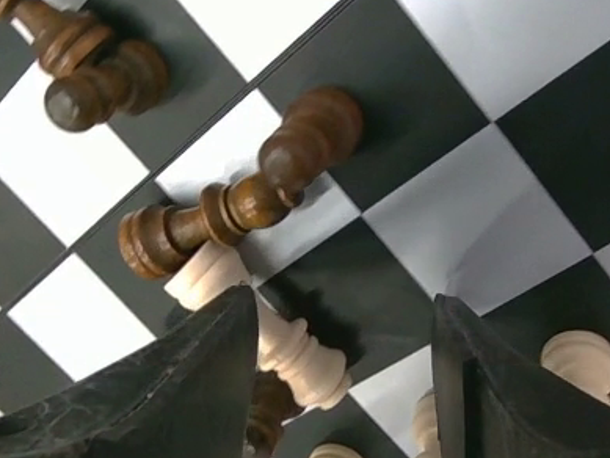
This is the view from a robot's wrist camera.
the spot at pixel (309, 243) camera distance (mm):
157
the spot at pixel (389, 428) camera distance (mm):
174
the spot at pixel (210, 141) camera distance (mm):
154
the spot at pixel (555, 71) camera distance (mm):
124
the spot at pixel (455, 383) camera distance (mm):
97
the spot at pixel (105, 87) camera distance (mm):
134
